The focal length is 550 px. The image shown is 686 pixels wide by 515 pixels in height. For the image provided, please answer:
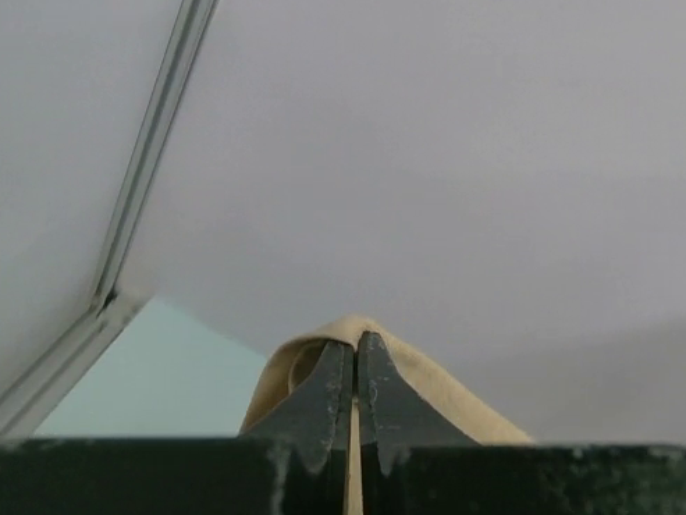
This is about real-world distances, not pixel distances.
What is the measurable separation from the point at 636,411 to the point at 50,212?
90.2 centimetres

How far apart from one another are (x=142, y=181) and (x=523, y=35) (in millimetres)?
539

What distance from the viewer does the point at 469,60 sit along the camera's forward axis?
0.664 meters

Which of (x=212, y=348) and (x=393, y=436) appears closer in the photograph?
(x=393, y=436)

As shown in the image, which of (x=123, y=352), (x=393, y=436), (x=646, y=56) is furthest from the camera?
(x=123, y=352)

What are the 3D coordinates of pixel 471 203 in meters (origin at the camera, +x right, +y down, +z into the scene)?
(0.177, -0.073, 0.747)

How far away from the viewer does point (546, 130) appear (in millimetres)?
688

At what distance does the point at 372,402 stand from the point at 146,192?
2.542 feet

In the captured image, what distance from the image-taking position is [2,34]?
1.300 feet

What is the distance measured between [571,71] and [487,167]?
15.0 centimetres

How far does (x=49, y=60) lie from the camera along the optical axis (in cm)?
46.7

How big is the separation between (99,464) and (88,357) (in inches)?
32.59

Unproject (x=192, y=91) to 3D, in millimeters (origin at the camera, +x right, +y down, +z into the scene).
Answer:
(-197, -218, 730)

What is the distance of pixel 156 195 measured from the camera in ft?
2.648

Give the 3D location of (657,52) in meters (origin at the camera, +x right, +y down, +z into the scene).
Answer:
(0.370, -0.241, 0.631)

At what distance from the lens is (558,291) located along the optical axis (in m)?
0.790

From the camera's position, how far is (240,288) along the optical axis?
2.831 ft

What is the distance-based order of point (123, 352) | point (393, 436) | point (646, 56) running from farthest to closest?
1. point (123, 352)
2. point (646, 56)
3. point (393, 436)

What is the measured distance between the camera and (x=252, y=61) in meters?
0.702

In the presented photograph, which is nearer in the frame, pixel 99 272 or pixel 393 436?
pixel 393 436

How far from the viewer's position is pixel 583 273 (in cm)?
77.1

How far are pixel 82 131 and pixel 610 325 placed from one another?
0.750 meters

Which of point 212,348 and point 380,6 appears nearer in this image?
point 380,6
